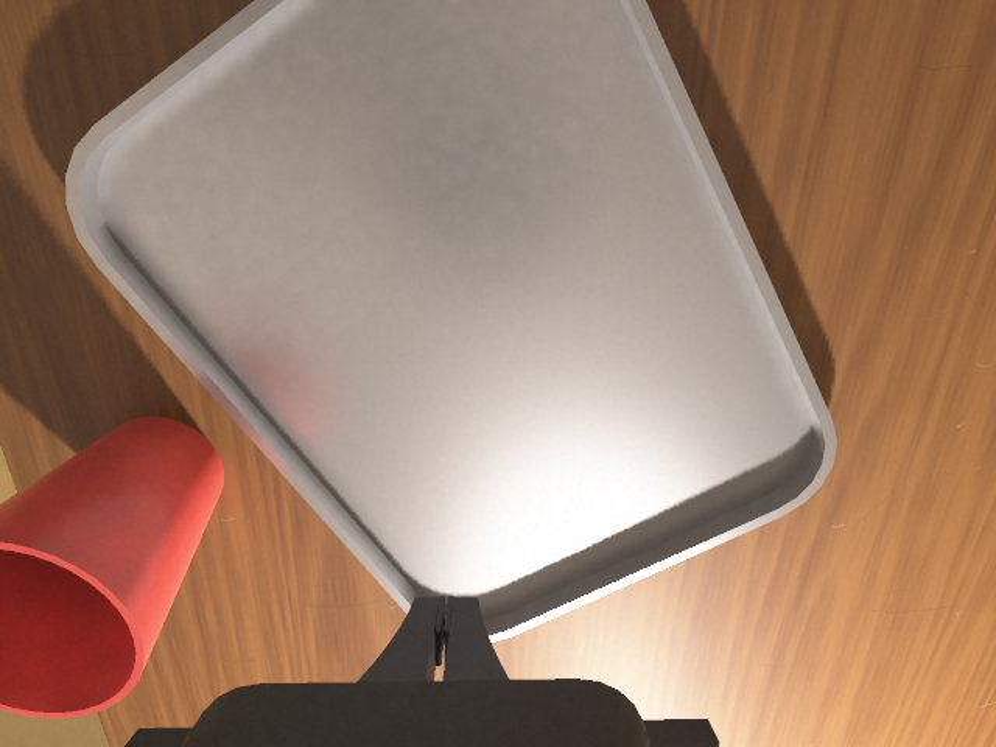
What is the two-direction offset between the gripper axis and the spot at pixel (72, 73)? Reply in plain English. Needs 15.0 cm left and 15.6 cm up to point at the spot at pixel (72, 73).
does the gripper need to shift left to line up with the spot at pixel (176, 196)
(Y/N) Y
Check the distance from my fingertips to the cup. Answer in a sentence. I estimate 15.0 cm.
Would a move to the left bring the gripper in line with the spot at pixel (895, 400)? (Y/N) N
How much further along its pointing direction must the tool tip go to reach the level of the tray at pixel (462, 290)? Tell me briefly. 14.3 cm or so.
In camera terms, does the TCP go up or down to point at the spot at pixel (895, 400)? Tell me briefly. Up, in its own frame.
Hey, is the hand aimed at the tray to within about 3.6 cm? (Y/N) N
